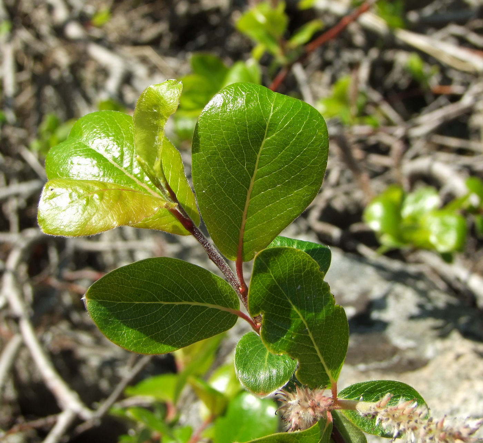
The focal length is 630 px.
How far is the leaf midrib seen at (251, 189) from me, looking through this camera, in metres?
Measured from the camera, the leaf midrib seen at (251, 189) is 0.147 m away.
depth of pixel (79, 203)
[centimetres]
Along the camera's viewing axis, pixel (79, 203) is 13.6 cm out.
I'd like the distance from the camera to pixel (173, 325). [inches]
In camera coordinates, pixel (173, 325) has a depth of 5.8 in.
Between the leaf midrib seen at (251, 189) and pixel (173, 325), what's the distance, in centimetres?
Taking depth into account, the leaf midrib seen at (251, 189) and pixel (173, 325) are 3.7 cm apart.
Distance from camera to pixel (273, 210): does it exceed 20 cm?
No
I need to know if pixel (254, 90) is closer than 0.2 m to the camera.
Yes
